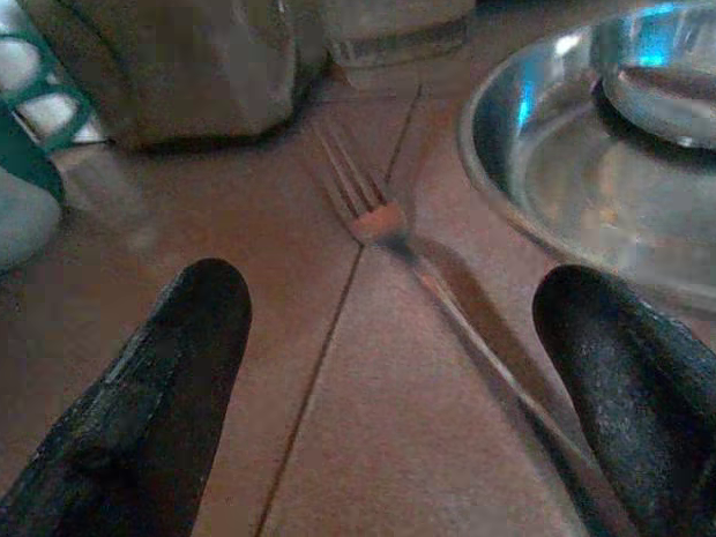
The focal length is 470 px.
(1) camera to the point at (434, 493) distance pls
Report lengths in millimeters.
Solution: 114 mm
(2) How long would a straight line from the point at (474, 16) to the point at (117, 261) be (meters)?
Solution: 0.236 m
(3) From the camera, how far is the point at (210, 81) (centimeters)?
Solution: 21.1 cm
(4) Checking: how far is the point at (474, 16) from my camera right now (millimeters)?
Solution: 270 mm
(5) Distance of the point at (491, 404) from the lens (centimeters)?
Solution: 12.5 cm
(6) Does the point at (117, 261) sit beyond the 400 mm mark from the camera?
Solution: no
